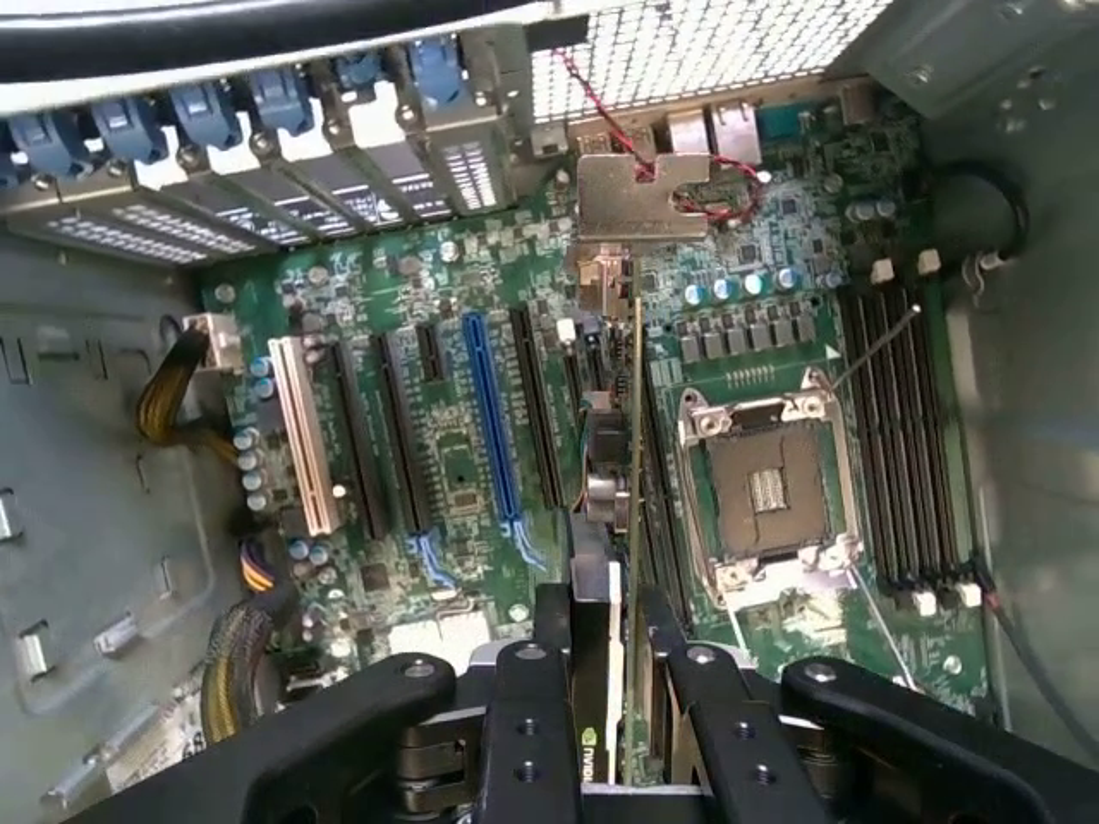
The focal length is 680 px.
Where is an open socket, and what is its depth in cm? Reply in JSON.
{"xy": [770, 491], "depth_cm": 30.3}
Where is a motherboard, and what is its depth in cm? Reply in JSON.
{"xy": [447, 466], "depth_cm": 30.2}
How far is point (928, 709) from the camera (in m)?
0.092
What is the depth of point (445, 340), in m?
0.297
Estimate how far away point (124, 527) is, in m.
0.231
